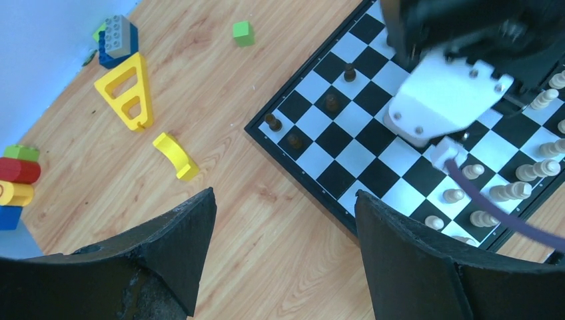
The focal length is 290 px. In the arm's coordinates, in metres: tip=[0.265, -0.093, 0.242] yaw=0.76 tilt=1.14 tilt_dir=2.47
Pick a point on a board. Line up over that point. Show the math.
Board: at (352, 157)
Where the gripper would land: (332, 215)
Error right in the image ≈ 0.025 m
Error up in the image ≈ 0.071 m
Image right, in the arm's axes = (cos(yaw), sin(yaw)) = (cos(0.76), sin(0.76)) = (0.725, 0.689)
Image up, in the arm's axes = (-sin(yaw), cos(yaw)) = (-0.689, 0.725)
Move = error right · image right + error up · image up = 0.025 · (0.725, 0.689) + 0.071 · (-0.689, 0.725) = (-0.031, 0.069) m
Goal = tip + move = (0.265, -0.093) + (-0.031, 0.069) = (0.234, -0.024) m
Distance to move = √((-0.031)² + 0.069²) = 0.076 m
Lined up before moving (within 0.02 m)? 0.076 ≥ 0.02, so no
